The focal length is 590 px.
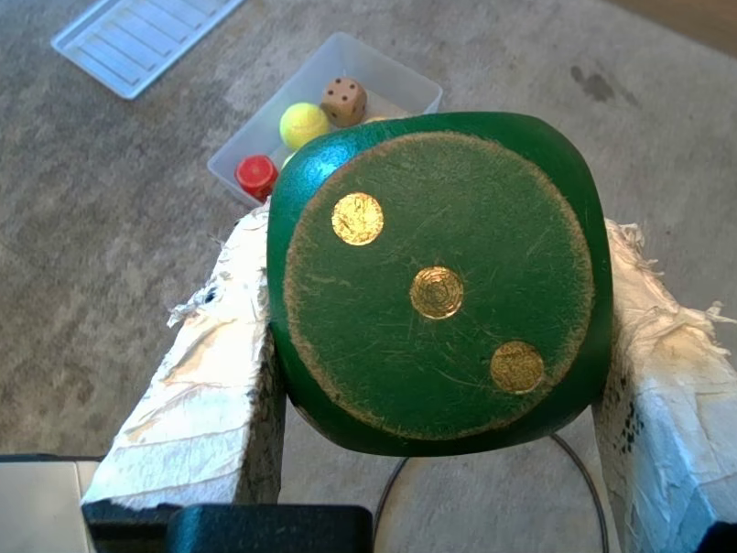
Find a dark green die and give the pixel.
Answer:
(440, 285)

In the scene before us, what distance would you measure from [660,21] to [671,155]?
243mm

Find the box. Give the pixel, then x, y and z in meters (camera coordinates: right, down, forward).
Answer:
[380,64], at (0.013, -0.283, 0.774)

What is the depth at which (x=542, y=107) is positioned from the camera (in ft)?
2.665

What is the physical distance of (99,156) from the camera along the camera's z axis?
82.4cm

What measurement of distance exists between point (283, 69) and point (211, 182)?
0.689 ft

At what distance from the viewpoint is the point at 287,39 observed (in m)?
0.883

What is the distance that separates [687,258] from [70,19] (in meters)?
0.978

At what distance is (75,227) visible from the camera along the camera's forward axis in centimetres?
78.6

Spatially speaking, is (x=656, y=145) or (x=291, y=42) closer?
(x=656, y=145)

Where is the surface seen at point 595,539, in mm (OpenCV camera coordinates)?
(235, 275, 610)

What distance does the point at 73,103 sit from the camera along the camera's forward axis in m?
0.861

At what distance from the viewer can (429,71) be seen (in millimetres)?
846

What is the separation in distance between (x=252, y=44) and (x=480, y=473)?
2.257 ft

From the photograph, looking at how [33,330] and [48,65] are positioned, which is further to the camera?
[48,65]

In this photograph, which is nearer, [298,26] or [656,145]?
[656,145]

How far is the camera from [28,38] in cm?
91.6

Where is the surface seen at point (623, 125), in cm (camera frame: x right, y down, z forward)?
(34.9, -20.8, 79.4)

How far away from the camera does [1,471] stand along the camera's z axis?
16.78 inches
